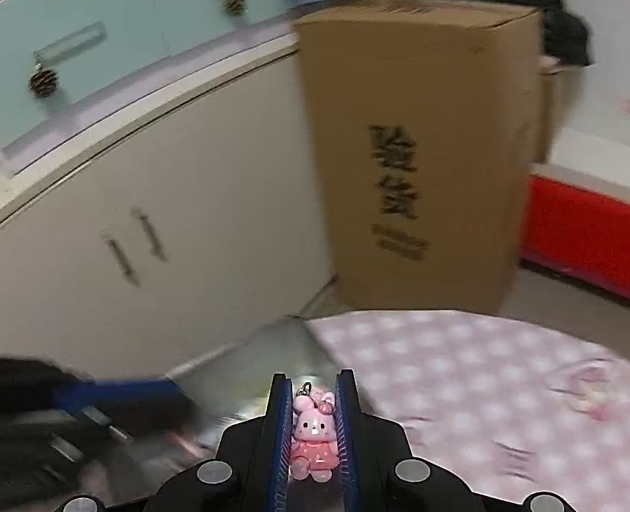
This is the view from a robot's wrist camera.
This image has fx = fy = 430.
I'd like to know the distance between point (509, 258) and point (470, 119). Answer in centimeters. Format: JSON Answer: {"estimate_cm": 47.7}
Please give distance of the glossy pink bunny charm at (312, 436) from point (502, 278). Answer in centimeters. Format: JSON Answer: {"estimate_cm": 105.6}
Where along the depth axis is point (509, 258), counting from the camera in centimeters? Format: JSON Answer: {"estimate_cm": 105.0}
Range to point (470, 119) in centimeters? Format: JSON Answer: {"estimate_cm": 71.2}
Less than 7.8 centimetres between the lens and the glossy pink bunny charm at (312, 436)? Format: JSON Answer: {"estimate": false}
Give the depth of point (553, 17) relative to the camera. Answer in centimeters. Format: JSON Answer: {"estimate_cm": 83.4}
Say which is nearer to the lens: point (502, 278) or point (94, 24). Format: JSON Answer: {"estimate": "point (94, 24)"}
